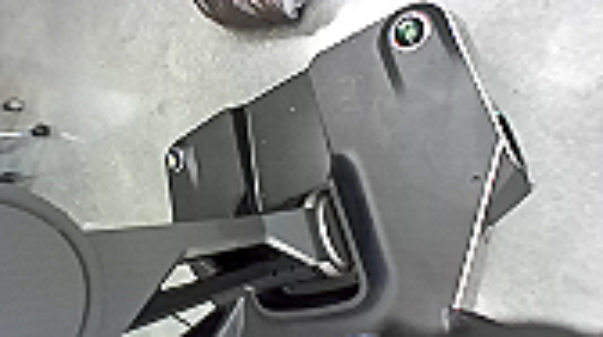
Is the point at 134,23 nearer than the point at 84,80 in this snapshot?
Yes

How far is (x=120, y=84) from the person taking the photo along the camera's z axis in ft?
4.401

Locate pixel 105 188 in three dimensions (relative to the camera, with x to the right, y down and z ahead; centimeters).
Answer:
(-84.9, 8.6, 141.3)

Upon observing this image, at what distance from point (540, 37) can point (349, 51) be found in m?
0.392

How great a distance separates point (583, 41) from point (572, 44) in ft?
0.052

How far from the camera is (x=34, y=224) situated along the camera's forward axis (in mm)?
192

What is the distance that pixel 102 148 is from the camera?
4.670 feet

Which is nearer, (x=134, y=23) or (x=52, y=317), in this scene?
(x=52, y=317)

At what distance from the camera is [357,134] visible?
50.5cm

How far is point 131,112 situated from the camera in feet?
4.285

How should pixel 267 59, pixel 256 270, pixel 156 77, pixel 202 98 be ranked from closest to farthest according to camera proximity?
pixel 256 270
pixel 267 59
pixel 202 98
pixel 156 77

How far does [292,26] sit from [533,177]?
68.1cm

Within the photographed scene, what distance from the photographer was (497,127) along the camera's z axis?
40.5cm

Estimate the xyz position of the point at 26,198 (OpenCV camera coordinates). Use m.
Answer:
(-0.170, 0.019, 0.200)

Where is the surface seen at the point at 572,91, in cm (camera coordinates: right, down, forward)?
(50.1, -14.3, 59.5)

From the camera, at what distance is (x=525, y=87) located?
63.1cm

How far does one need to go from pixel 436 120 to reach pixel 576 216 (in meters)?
0.383

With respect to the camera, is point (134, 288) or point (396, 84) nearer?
point (134, 288)

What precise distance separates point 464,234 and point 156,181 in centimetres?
111.5

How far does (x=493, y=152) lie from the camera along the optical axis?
40.4 cm

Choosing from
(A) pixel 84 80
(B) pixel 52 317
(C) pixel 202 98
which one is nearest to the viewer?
(B) pixel 52 317

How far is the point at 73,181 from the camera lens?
61.36 inches

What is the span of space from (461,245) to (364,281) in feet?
0.439
